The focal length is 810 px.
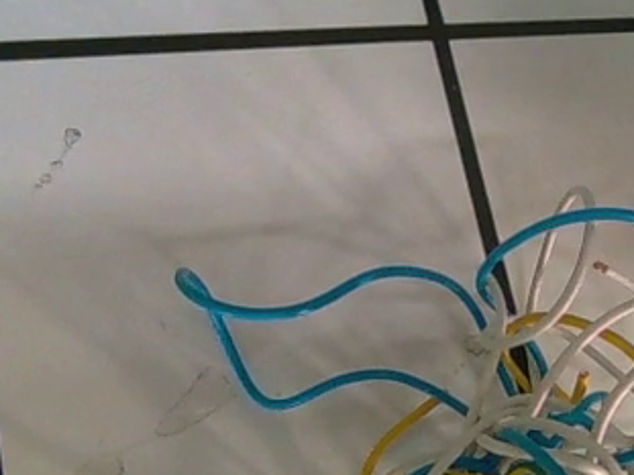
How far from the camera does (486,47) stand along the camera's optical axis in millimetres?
183

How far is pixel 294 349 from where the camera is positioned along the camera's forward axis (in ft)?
0.504

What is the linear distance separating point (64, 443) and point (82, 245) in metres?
0.035

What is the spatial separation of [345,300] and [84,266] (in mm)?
48

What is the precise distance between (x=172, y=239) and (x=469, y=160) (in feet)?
0.214

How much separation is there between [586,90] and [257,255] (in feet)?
0.290

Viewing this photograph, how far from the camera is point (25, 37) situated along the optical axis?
15.9cm

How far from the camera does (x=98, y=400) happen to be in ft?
0.472

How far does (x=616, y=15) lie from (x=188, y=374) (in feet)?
0.439

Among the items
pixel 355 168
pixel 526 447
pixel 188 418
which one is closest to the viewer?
pixel 526 447

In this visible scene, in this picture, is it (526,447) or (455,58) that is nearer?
(526,447)

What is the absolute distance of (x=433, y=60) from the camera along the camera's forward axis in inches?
7.02

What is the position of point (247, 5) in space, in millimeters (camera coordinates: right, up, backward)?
(-14, 48, -172)

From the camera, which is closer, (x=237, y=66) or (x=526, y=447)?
(x=526, y=447)

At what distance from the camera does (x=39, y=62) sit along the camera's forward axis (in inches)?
6.25

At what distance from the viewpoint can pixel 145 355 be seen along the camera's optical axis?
5.81 inches

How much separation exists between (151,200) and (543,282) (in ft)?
0.269

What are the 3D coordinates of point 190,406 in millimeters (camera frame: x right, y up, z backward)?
(-22, -30, -147)

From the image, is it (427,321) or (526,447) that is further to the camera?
(427,321)

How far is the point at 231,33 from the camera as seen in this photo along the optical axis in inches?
6.67

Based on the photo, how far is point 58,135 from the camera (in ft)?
0.510

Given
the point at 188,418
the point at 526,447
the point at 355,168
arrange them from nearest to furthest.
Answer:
the point at 526,447
the point at 188,418
the point at 355,168

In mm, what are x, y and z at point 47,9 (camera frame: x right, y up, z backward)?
(-51, 44, -162)
